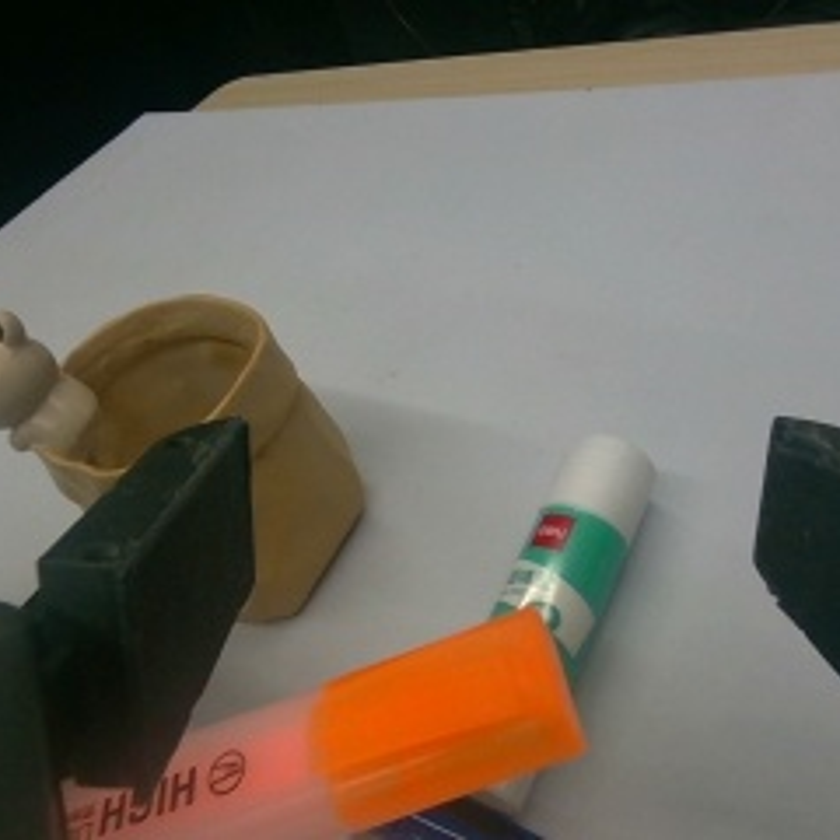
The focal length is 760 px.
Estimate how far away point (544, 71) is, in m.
0.476
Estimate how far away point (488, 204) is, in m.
0.354
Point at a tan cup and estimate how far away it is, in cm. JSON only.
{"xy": [183, 365], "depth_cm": 24.4}
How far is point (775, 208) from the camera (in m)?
0.286
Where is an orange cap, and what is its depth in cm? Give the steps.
Position in the image: (449, 719)
Endpoints: (317, 762), (562, 678)
Size in pixels = sqrt((562 - 317)^2 + (762 - 678)^2) = 259 px
Actual size ≈ 4.0 cm
Distance from the camera = focal length * actual size / size in pixels = 760 * 4.0 / 259 = 11.7 cm
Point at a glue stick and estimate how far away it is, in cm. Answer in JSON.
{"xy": [565, 575], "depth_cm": 18.4}
